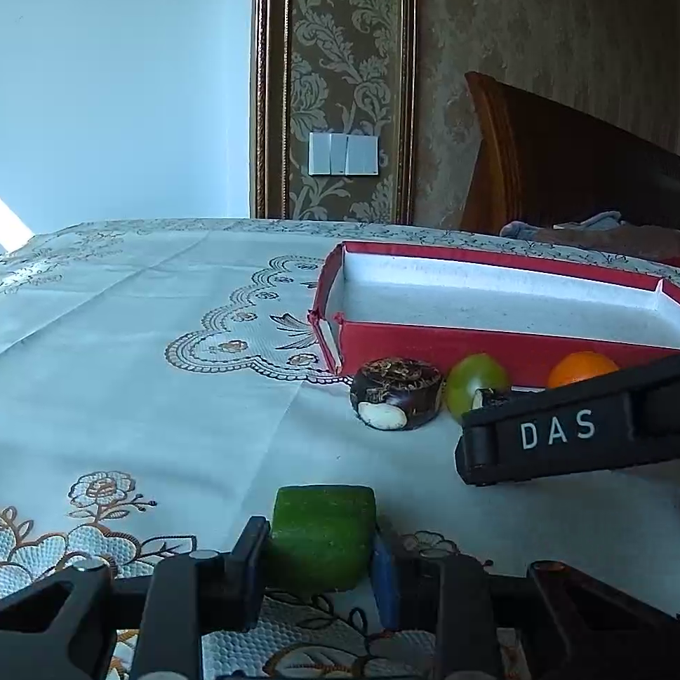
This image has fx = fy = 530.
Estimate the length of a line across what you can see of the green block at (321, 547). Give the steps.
True span ≈ 3.2 cm
Opposite edges: (321, 485), (321, 595)
Span in the image = 595 - 485 = 110 px
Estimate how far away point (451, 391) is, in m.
0.239
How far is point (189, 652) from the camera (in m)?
0.068
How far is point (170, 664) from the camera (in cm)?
6.5
